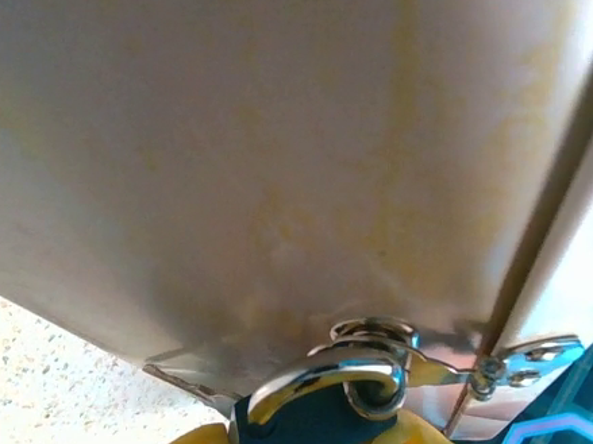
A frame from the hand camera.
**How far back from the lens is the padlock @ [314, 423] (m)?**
0.077 m.

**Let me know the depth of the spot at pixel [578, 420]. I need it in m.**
0.597 m.

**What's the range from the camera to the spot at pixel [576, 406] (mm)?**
600 mm.

